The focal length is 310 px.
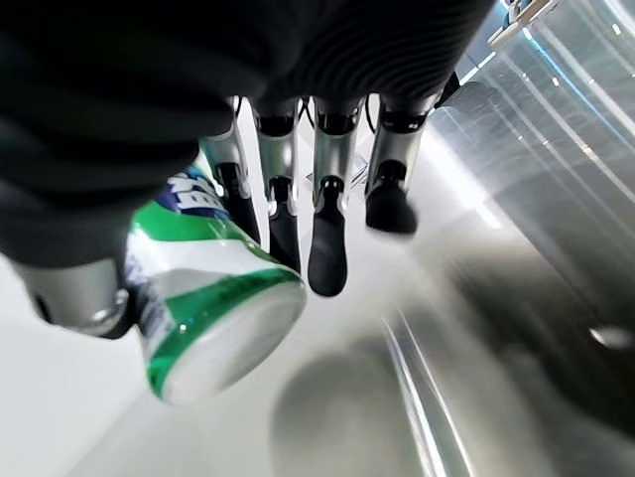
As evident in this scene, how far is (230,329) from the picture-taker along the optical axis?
99mm

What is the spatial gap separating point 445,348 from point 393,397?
0.195ft

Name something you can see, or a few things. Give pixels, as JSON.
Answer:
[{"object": "green-and-white cup", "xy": [214, 308]}]

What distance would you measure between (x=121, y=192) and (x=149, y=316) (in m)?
0.05

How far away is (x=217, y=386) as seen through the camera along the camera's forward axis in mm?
114

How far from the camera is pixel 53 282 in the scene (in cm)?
6.6

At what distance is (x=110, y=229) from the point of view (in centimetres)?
6.3

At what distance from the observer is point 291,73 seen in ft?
0.24

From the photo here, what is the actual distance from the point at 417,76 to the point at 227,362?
0.10 m

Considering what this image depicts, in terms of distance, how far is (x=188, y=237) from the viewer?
0.364ft

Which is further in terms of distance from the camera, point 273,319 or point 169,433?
point 169,433

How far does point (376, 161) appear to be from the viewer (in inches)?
5.07

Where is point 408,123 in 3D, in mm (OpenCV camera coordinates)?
(39, -48, 117)

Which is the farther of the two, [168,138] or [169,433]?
[169,433]

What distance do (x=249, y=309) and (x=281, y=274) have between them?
17mm

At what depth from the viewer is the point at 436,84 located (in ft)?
0.28

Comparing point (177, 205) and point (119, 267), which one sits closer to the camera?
point (119, 267)

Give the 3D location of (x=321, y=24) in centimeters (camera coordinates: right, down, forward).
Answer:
(0.4, -4.4, 6.0)
